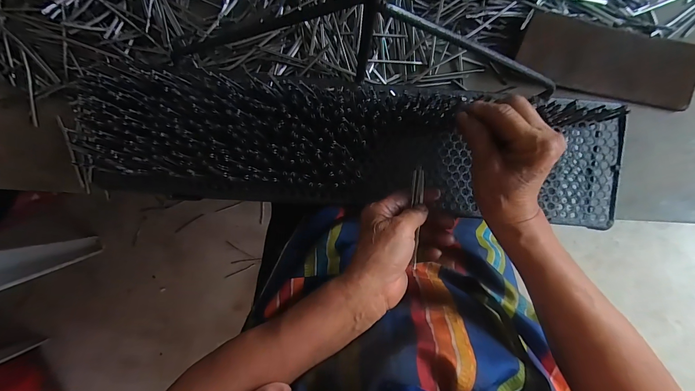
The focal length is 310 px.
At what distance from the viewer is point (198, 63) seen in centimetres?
41.6

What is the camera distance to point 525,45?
1.329 feet

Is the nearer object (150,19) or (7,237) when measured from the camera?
(150,19)

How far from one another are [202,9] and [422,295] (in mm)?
474

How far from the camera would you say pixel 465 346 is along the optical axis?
0.272m

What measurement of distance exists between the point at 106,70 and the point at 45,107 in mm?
207

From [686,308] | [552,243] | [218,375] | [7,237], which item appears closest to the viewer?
[218,375]

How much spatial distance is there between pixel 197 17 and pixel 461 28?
36.3cm

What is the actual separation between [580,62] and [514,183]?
11.07 inches

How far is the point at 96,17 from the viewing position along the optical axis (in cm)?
41.3

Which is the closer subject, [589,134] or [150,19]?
[589,134]

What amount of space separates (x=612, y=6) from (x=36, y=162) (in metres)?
0.854

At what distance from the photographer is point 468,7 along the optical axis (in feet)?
1.343

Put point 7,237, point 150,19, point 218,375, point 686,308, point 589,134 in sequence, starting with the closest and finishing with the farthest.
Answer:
point 218,375
point 589,134
point 150,19
point 7,237
point 686,308

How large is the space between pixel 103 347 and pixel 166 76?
1.012 m

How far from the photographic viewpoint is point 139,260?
96.2cm

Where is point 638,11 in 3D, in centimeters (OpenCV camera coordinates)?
(39.4, -25.0, 41.6)

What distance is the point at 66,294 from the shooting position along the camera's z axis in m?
1.022

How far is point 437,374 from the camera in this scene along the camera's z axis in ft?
0.847

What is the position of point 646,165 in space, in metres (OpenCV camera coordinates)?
(0.426, -0.043, 0.438)

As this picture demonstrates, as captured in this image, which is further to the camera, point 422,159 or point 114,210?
point 114,210

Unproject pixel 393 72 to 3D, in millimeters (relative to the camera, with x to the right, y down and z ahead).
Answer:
(65, -174, 434)

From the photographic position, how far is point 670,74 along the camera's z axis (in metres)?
0.413
